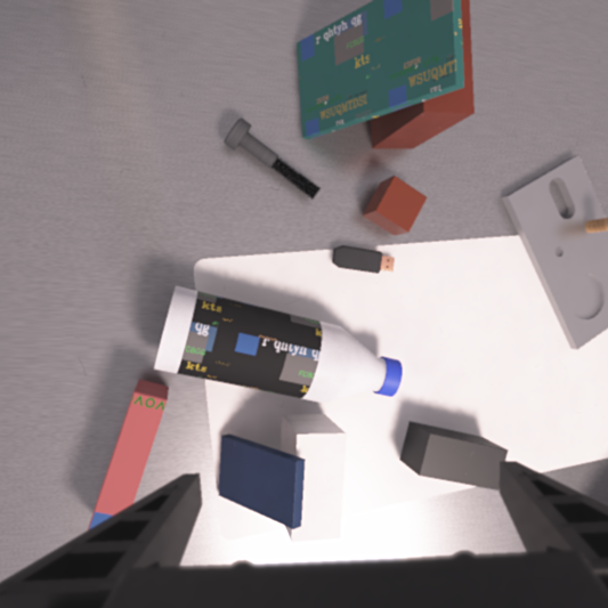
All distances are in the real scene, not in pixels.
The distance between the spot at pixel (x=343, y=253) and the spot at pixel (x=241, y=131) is 5 in.
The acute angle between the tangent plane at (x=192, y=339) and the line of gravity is 87 degrees.
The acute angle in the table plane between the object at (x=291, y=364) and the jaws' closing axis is 17 degrees.
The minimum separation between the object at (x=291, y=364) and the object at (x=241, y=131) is 4 in.
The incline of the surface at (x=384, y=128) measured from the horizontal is 90 degrees.
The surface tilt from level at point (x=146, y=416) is 0 degrees.
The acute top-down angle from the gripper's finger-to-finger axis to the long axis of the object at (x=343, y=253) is 10 degrees.
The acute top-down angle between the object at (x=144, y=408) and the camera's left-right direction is 72 degrees.
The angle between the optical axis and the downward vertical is 13 degrees.
